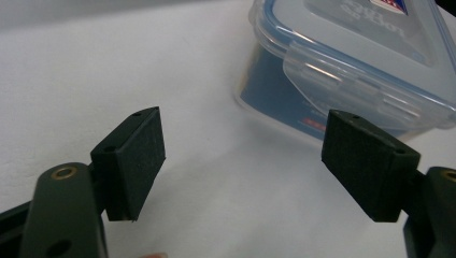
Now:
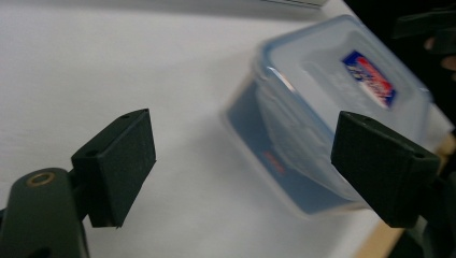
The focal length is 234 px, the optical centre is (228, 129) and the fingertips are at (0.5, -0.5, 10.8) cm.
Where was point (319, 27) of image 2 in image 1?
out of view
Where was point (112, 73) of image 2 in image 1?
[115, 79]
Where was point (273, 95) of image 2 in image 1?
[301, 61]
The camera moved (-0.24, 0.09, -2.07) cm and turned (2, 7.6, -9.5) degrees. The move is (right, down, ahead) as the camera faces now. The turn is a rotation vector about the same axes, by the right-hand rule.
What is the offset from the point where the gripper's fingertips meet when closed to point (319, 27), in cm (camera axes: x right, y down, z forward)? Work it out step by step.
Same point in image 1: out of view, so can't triangulate
Depth ~ 20.1 cm
Right of the camera = (x - centre x) * depth / focal length = (319 - 228) * 20.1 / 234 = 7.8 cm
Down from the camera = (y - centre y) * depth / focal length = (27 - 129) * 20.1 / 234 = -8.8 cm
From the fingertips = (right, down, depth) - fingertips = (7.8, -8.8, 20.1) - (0.5, -0.5, 10.8) = (7.3, -8.3, 9.3) cm
Would closing now pinch that exact spot? no
